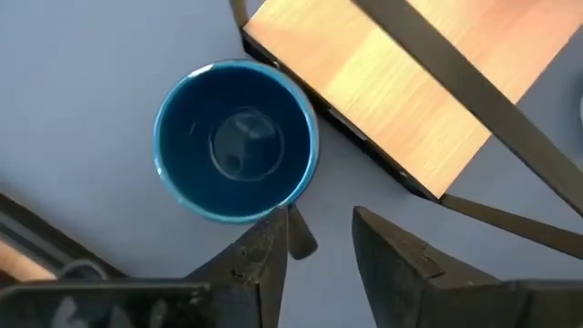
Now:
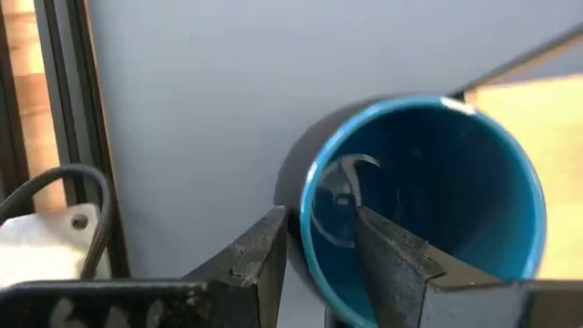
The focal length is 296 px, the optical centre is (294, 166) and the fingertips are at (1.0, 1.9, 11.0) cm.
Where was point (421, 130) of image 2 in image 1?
[223, 85]
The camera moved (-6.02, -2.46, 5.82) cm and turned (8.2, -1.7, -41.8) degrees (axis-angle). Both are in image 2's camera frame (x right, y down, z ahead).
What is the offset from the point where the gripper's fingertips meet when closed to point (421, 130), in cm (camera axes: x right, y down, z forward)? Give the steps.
Match in image 1: (223, 85)
Lens distortion: small
With the camera's turn undone = (223, 85) rotated by (-8.2, 1.7, 41.8) degrees = (288, 104)
Disparity in x = 288 - 421 = -133 px
Pixels from centre = 288 - 294 = -6 px
Depth = (focal length * move right - pixels from centre * move ahead) / disparity = (296 * (-6.02) - (-6) * 5.82) / (-133) = (-1781.92 - (-34.92)) / (-133) = -1747 / (-133) = 13.1 cm
Right of the camera = (x - centre x) * depth / focal length = (421 - 294) * 13.1 / 296 = 5.6 cm
Down from the camera = (y - centre y) * depth / focal length = (130 - 166) * 13.1 / 296 = -1.6 cm
From the fingertips = (right, down, depth) - fingertips = (5.6, -1.6, 13.1) - (1.0, 1.9, 11.0) = (4.6, -3.5, 2.1) cm
Would closing now pinch that exact spot? no
